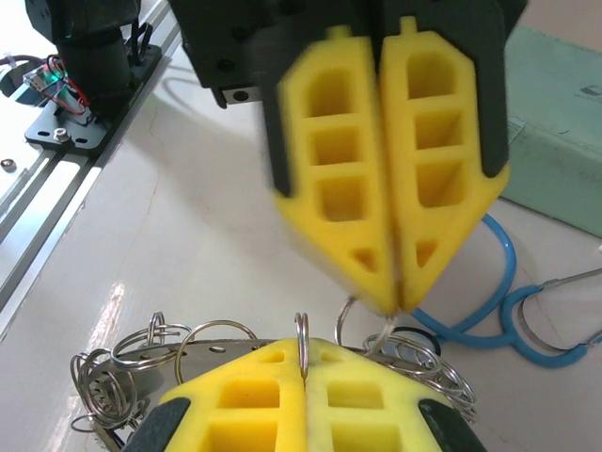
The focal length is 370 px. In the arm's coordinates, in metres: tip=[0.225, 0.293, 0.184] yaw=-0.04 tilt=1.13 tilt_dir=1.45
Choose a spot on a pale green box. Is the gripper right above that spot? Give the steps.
Pale green box: at (564, 141)
Going straight down, the gripper lands at: (252, 444)
Error right in the picture ≈ 0.260 m
Error up in the picture ≈ 0.240 m
Picture right, in the arm's axes = (cos(yaw), sin(yaw)) = (cos(-0.04), sin(-0.04)) = (0.999, -0.040)
Picture up, in the arm's axes = (-sin(yaw), cos(yaw)) = (0.040, 0.999)
Move = error right · picture right + error up · picture up = 0.260 · (0.999, -0.040) + 0.240 · (0.040, 0.999) = (0.269, 0.229) m
New position = tip + move = (0.225, 0.293) + (0.269, 0.229) = (0.494, 0.522) m
Length of the move = √(0.269² + 0.229²) = 0.353 m
Lined up (within 0.02 m)? 0.353 ≥ 0.02, so no
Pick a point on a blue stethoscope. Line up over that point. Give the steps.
Blue stethoscope: at (510, 266)
Going straight down, the gripper lands at: (252, 444)
Error right in the picture ≈ 0.224 m
Error up in the picture ≈ 0.148 m
Picture right, in the arm's axes = (cos(yaw), sin(yaw)) = (cos(-0.04), sin(-0.04)) = (0.999, -0.040)
Picture up, in the arm's axes = (-sin(yaw), cos(yaw)) = (0.040, 0.999)
Move = error right · picture right + error up · picture up = 0.224 · (0.999, -0.040) + 0.148 · (0.040, 0.999) = (0.230, 0.139) m
New position = tip + move = (0.225, 0.293) + (0.230, 0.139) = (0.455, 0.432) m
Length of the move = √(0.230² + 0.139²) = 0.269 m
Lined up before moving (within 0.02 m)? 0.269 ≥ 0.02, so no
